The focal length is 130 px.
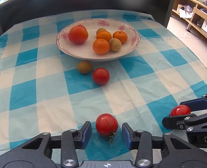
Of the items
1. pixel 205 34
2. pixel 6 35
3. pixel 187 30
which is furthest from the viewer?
pixel 187 30

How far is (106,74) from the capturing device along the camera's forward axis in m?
0.204

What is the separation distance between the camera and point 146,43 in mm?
300

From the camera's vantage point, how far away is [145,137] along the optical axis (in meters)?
0.089

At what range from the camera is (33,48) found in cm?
28.0

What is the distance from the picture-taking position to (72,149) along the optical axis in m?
0.072

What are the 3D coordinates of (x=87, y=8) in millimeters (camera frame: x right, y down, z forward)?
(-51, -243, 349)

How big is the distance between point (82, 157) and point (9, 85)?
195 mm

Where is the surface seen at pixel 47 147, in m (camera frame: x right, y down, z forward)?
(-0.041, 0.045, 0.076)

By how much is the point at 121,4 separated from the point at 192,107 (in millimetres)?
379

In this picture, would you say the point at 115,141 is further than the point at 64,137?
Yes

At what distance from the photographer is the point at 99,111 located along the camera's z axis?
0.594 feet

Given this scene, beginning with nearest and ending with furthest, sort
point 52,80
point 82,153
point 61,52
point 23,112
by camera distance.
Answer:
point 82,153 < point 23,112 < point 52,80 < point 61,52

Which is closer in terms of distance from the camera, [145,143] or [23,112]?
[145,143]

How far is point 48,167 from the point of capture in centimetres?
5.0

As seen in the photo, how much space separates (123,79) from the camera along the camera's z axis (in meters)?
0.222

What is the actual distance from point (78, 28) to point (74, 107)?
0.172 m

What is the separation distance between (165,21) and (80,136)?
54.8 cm

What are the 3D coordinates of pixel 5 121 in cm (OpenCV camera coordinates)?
(-16.2, 5.7, 15.3)

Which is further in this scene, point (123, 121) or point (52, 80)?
point (52, 80)

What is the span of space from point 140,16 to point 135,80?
0.993 feet

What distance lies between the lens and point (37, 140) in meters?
0.081

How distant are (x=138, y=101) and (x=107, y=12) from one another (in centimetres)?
32.3
